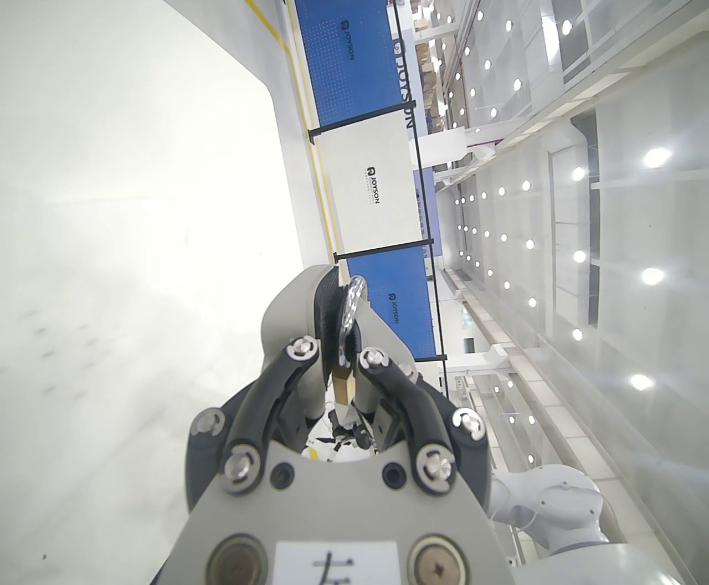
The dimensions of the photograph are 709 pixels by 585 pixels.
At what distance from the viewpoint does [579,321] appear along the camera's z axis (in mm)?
4462

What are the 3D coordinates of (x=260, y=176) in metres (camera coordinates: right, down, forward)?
(-0.157, -0.218, 0.488)

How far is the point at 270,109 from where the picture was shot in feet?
1.770

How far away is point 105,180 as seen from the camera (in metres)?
0.222

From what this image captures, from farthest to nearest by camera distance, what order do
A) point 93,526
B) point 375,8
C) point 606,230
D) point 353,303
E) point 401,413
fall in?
point 606,230 > point 375,8 > point 93,526 > point 353,303 > point 401,413

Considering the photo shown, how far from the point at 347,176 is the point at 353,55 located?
3.567 feet

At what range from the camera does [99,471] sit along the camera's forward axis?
0.653 ft

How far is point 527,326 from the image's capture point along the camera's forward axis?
5.787 m

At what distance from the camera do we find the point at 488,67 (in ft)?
16.620

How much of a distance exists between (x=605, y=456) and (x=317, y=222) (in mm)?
5653

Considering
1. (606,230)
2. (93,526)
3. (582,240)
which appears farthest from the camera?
(582,240)

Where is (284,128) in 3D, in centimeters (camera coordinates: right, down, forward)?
(-50.7, -141.2, 222.2)

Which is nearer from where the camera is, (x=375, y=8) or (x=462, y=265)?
(x=375, y=8)

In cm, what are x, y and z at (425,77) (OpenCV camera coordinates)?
(186.1, -496.4, 586.0)

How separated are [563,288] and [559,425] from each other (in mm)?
2442

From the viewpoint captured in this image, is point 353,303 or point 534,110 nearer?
point 353,303

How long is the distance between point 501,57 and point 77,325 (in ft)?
23.439

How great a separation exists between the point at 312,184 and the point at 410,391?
9.656 ft

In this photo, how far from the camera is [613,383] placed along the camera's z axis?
3.851 metres

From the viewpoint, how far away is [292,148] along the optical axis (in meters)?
2.339

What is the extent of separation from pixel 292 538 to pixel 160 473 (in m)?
0.303

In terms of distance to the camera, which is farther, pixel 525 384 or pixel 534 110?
pixel 525 384

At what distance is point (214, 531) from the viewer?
0.050 metres
